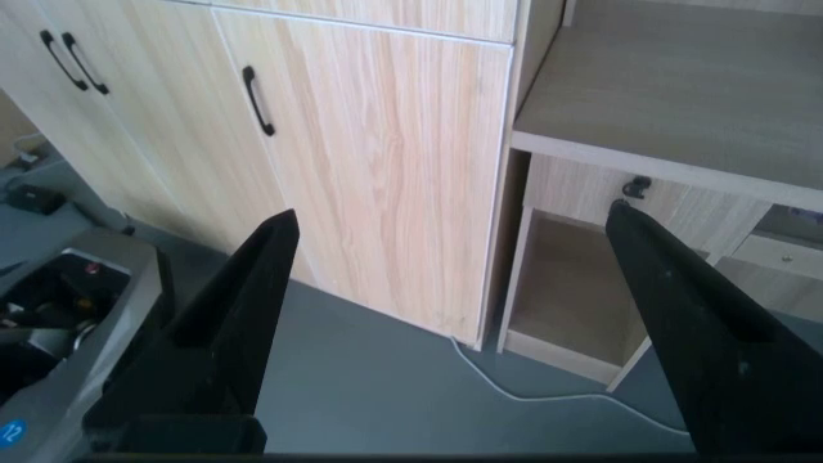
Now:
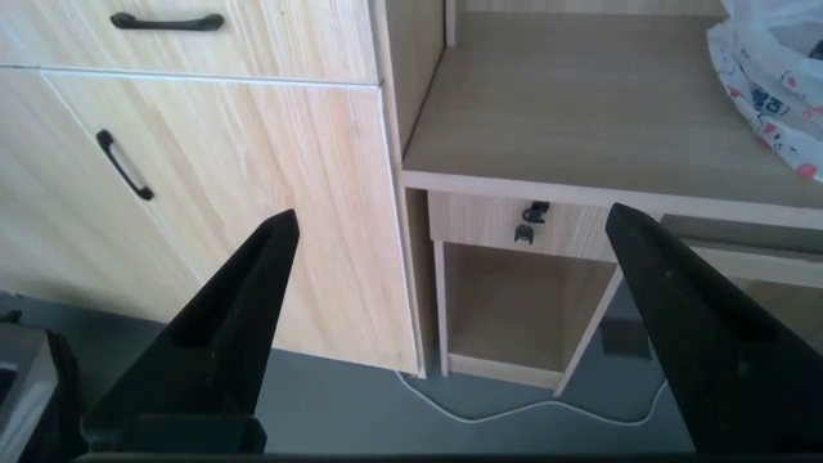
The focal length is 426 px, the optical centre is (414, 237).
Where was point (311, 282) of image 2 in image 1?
[397, 234]
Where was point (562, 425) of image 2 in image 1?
[611, 419]
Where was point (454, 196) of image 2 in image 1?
[557, 162]
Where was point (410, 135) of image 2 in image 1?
[522, 102]
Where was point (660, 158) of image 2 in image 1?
[776, 150]
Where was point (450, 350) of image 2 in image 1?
[510, 326]
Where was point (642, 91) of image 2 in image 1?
[763, 86]
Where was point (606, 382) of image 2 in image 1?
[662, 387]
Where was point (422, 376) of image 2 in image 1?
[477, 348]
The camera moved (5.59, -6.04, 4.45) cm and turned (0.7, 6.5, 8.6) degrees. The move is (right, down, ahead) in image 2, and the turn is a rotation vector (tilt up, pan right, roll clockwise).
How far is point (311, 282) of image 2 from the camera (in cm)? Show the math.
Match in image 1: (397, 234)
Lens distortion: small
With the camera's turn undone = (397, 234) rotated by (-0.7, -6.5, -8.6) degrees = (348, 245)
Parallax in x = 348 - 311 = 37 px
Pixels from centre = 348 - 414 = -66 px
Depth = (focal length · move right - pixels from centre · move ahead) / parallax = (426 · 5.59 - (-66) · 4.45) / 37 = (2381.34 - (-293.7)) / 37 = 2675.04 / 37 = 72.3 cm
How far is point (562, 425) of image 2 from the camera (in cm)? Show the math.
Match in image 1: (611, 419)
Lens distortion: small
With the camera's turn undone = (611, 419) rotated by (-0.7, -6.5, -8.6) degrees = (580, 390)
Parallax in y = 390 - 425 = -35 px
Pixels from centre = 390 - 237 = 153 px
Depth = (focal length · move down - pixels from centre · move ahead) / parallax = (426 · (-6.04) - 153 · 4.45) / (-35) = (-2573.04 - 680.85) / (-35) = -3253.89 / (-35) = 93.0 cm
